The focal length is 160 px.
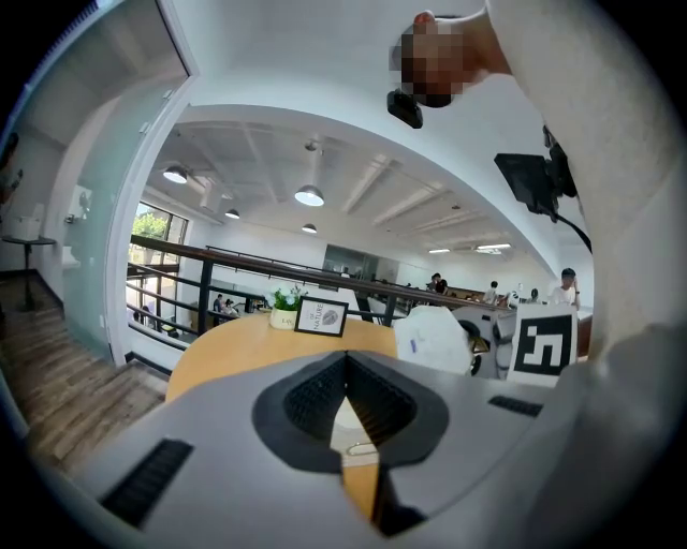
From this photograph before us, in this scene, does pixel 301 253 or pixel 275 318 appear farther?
pixel 301 253

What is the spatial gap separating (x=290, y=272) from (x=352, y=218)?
5366mm

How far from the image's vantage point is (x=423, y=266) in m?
6.11

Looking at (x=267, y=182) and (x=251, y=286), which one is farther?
(x=251, y=286)

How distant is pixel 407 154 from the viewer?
1111 millimetres

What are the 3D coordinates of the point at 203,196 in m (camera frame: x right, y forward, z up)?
(-3.256, 2.870, 1.791)

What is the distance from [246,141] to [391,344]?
14.198 ft

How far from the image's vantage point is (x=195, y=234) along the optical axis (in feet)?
14.87

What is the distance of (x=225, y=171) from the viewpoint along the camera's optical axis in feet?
11.47

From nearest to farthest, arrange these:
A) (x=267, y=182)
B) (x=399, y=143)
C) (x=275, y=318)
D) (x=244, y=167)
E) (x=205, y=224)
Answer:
1. (x=275, y=318)
2. (x=399, y=143)
3. (x=244, y=167)
4. (x=267, y=182)
5. (x=205, y=224)

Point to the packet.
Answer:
(435, 338)

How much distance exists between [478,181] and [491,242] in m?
4.23

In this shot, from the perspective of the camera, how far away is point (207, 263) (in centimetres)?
85.1

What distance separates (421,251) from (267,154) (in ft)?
19.85

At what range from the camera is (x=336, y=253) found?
5.91 metres

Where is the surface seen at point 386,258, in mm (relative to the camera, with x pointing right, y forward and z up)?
(1703, 6137, 556)

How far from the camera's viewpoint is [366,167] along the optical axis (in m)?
3.35

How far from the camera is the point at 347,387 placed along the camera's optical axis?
100mm
